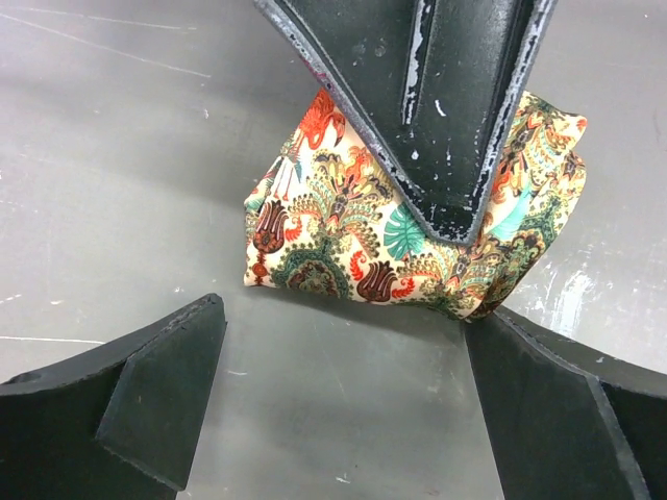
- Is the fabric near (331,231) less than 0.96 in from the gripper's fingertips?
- No.
